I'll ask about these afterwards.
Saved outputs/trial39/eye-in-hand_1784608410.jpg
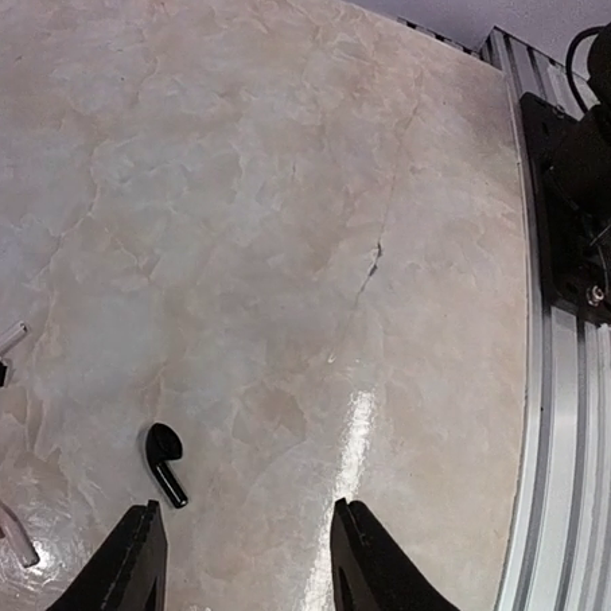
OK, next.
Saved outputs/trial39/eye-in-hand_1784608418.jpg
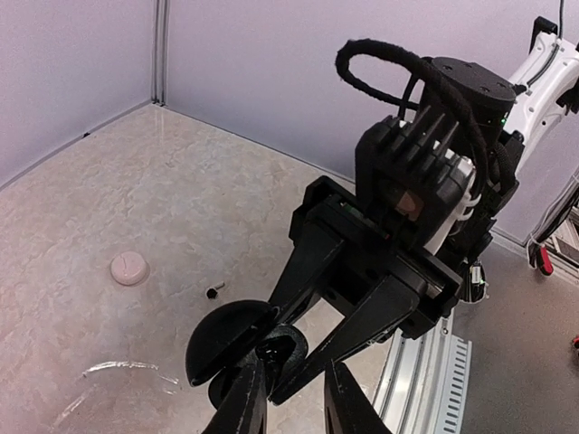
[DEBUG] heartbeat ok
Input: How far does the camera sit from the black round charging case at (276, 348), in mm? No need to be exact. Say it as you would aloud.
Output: One hundred twenty-three millimetres
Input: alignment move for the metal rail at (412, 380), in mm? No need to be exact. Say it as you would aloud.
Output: Right by one hundred fifty-four millimetres, then down by two hundred fifty-two millimetres
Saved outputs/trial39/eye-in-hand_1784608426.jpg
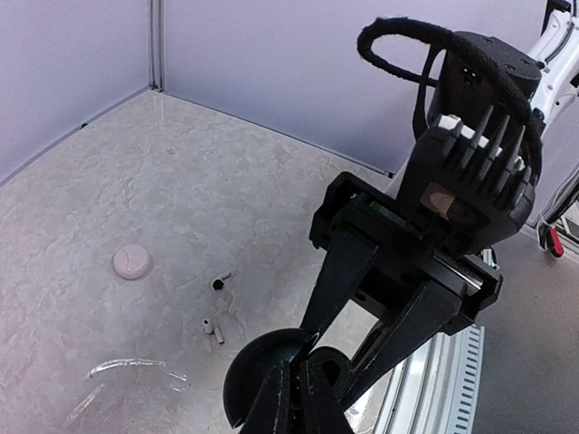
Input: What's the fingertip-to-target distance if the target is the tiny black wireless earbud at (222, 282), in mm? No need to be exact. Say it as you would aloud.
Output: Three hundred five millimetres
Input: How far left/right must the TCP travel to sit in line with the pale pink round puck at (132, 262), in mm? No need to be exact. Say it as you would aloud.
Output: Left by one hundred ninety-eight millimetres
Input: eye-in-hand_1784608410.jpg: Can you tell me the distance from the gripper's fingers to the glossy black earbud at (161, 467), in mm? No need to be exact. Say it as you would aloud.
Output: Eighty-one millimetres
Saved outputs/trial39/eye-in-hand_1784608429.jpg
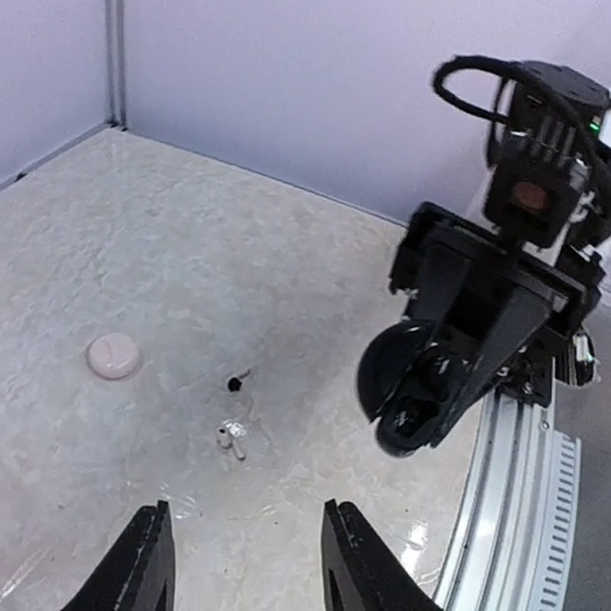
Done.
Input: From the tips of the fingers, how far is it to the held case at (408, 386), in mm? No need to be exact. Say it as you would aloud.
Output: Ninety-five millimetres
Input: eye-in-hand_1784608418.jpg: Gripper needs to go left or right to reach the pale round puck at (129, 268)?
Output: Left
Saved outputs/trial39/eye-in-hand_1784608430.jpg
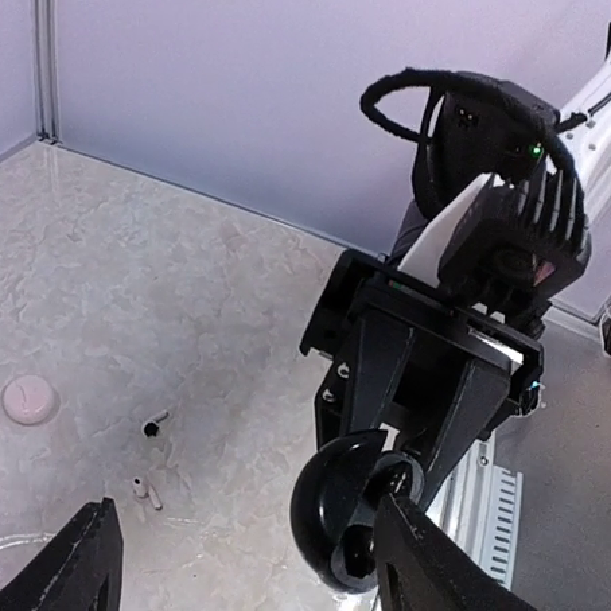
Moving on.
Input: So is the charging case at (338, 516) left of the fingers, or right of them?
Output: Right
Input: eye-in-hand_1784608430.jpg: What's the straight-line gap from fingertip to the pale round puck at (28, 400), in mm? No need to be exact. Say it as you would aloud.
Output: Three hundred sixty-one millimetres
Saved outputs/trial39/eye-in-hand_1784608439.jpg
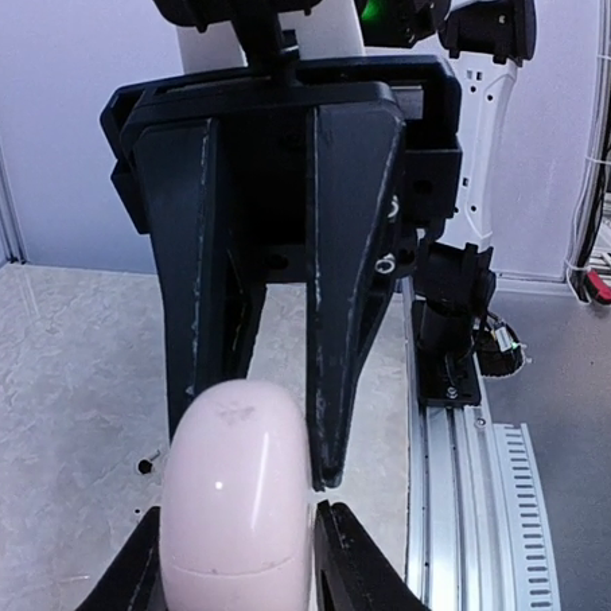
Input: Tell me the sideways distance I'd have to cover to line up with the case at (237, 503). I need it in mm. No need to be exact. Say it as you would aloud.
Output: Left by two millimetres
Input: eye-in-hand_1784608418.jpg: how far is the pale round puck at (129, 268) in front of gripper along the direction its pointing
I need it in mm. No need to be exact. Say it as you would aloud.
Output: Two hundred forty-seven millimetres
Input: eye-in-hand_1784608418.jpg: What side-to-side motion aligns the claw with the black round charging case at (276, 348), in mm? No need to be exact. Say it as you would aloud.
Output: Left by seven millimetres
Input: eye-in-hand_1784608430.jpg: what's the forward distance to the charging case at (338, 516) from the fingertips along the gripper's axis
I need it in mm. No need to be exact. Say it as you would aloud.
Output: Sixteen millimetres
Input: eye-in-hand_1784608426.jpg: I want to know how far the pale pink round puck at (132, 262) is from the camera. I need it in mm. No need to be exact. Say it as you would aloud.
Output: Three hundred sixty-five millimetres
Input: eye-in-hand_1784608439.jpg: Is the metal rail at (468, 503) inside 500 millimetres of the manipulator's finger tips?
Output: Yes
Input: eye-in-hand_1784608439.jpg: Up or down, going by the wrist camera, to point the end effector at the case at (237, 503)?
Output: Up
